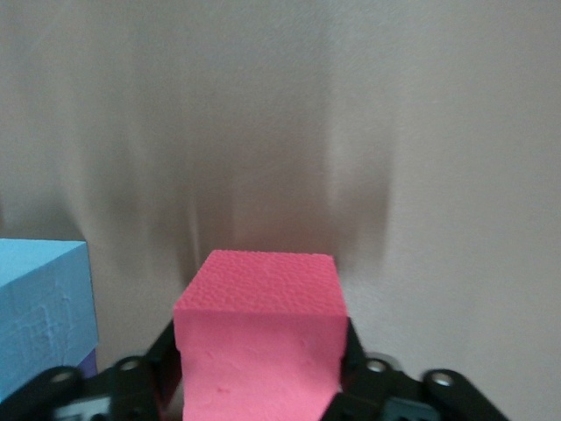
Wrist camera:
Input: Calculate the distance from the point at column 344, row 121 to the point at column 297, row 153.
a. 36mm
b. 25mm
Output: b.
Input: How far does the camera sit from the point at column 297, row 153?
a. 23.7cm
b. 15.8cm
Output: b.
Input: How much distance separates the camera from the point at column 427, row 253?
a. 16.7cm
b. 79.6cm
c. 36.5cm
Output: a.
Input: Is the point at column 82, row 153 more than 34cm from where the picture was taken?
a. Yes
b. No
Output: b.
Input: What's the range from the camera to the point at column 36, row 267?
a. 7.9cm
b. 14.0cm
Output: b.
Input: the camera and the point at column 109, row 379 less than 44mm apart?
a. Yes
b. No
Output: b.
